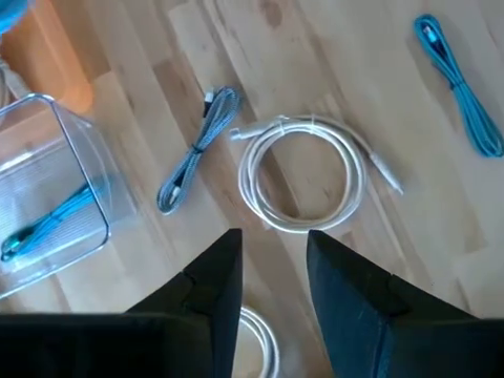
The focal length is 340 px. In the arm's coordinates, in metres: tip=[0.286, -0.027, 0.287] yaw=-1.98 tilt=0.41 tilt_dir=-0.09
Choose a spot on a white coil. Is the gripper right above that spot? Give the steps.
White coil: pixel (258, 335)
Where the gripper would land: (292, 218)
Error right in the picture ≈ -0.039 m
Error up in the picture ≈ -0.136 m
Picture right, in the arm's axes = (cos(yaw), sin(yaw)) = (cos(-1.98), sin(-1.98)) = (-0.398, -0.917)
Picture up, in the arm's axes = (-sin(yaw), cos(yaw)) = (0.917, -0.398)
Move = error right · picture right + error up · picture up = -0.039 · (-0.398, -0.917) + (-0.136) · (0.917, -0.398) = (-0.109, 0.090) m
Target = tip + move = (0.286, -0.027) + (-0.109, 0.090) = (0.177, 0.063) m
Distance to move = √((-0.109)² + 0.090²) = 0.141 m
Lined up (within 0.02 m)? 0.141 ≥ 0.02, so no
